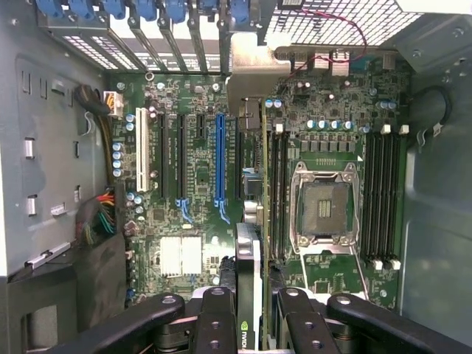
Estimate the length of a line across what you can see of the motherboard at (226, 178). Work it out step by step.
Physical span ≈ 31.3 cm
Edges: (114, 176), (401, 183)
Apparent span = sqrt((401 - 114)^2 + (183 - 176)^2) = 287 px
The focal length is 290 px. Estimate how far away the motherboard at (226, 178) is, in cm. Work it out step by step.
Distance from the camera = focal length * physical span / apparent span = 290 * 31.3 / 287 = 31.6 cm
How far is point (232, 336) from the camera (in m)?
0.078
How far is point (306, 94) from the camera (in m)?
0.310
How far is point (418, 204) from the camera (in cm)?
30.3
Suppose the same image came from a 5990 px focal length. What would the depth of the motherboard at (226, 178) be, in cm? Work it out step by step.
Distance from the camera = focal length * physical span / apparent span = 5990 * 31.3 / 287 = 653.3 cm
